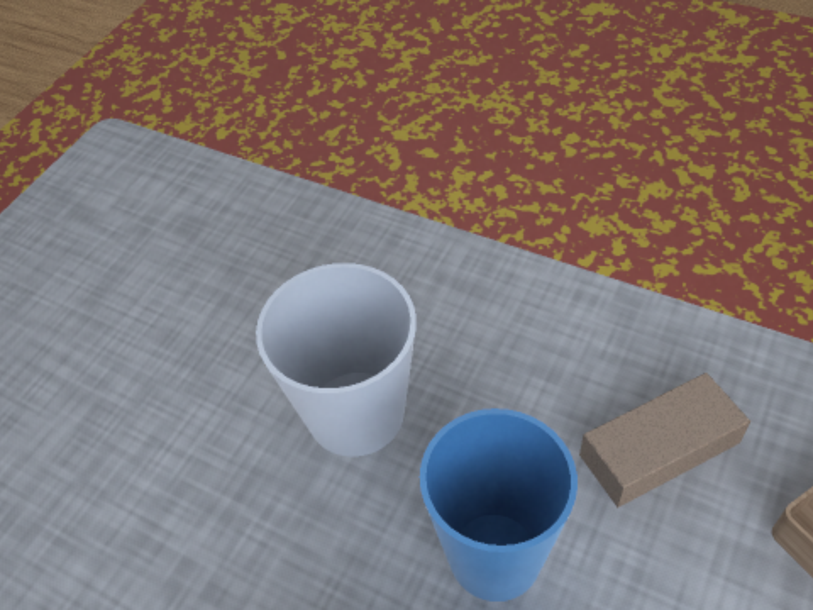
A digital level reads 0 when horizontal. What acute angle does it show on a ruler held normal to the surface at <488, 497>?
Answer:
7 degrees.
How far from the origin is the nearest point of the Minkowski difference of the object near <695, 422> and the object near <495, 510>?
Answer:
0.046 meters.
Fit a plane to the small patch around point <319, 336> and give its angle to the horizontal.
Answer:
82 degrees.
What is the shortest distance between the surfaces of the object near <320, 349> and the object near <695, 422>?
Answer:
0.103 meters.
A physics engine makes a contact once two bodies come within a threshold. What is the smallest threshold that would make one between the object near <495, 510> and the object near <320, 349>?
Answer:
0.044 meters.
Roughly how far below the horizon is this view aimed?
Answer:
52 degrees.
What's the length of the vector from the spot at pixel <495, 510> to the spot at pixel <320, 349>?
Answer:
0.142 meters.
